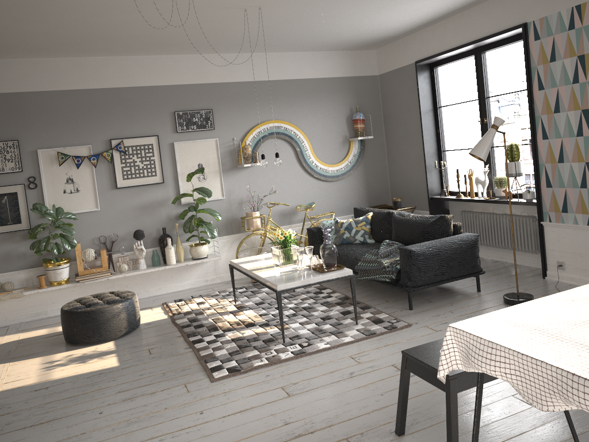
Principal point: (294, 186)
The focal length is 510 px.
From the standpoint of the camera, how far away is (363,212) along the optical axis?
649 centimetres

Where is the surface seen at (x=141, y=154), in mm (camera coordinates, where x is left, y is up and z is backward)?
(1902, 394, -6338)

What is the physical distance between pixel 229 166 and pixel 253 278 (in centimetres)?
241

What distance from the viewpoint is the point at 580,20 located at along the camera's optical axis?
15.1ft

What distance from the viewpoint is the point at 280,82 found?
7074 mm

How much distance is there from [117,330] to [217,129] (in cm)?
292

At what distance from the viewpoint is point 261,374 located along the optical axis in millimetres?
3694

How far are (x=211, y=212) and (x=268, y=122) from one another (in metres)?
1.48

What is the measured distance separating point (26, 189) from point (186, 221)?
6.10ft

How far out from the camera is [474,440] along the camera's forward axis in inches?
83.0

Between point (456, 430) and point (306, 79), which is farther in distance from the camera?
point (306, 79)

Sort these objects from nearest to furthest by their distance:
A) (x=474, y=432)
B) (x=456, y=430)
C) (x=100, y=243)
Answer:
(x=474, y=432), (x=456, y=430), (x=100, y=243)

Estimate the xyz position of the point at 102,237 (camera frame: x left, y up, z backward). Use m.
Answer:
(2.33, -0.63, -6.19)

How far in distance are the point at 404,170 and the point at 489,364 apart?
5.66 metres

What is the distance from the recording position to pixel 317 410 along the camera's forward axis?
3.10 m

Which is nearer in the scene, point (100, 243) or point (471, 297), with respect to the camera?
point (471, 297)

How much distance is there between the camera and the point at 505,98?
44835 mm

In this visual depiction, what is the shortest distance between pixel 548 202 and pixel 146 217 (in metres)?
4.60

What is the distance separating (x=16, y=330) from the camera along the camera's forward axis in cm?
555

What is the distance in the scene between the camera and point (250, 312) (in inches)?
204

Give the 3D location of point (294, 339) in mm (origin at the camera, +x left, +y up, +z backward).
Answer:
(2, -1287, -4280)

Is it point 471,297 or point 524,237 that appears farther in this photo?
point 524,237

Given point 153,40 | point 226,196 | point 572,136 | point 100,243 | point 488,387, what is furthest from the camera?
point 226,196
